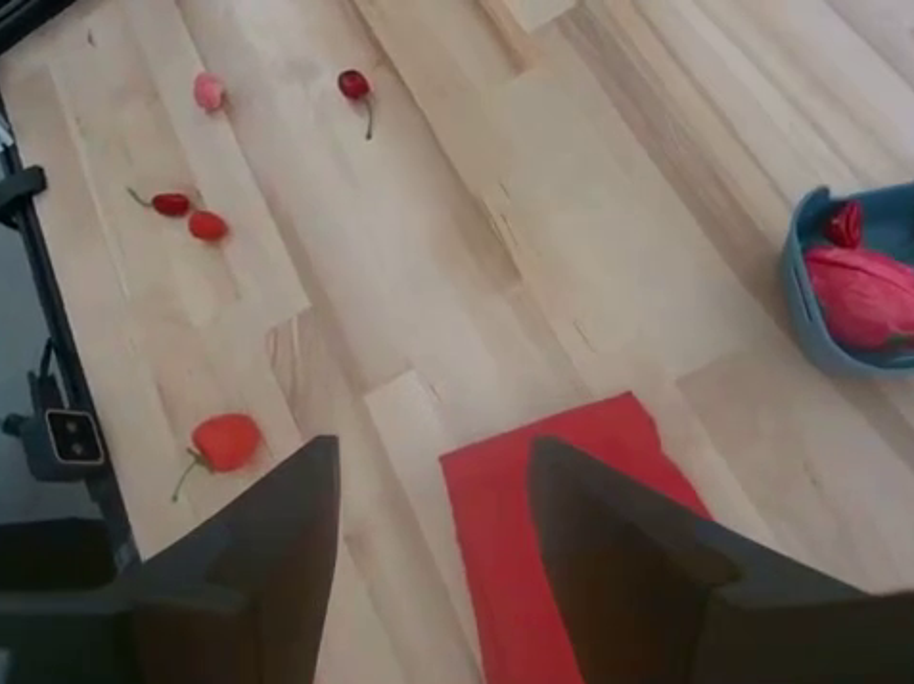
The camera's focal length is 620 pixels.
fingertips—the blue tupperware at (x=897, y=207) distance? 37.5 centimeters.
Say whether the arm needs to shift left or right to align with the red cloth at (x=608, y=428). Right.
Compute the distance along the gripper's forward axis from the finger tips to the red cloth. 23.0 centimeters.
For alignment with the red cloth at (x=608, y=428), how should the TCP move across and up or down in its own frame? Right: 12.1 centimeters; down: 11.6 centimeters.
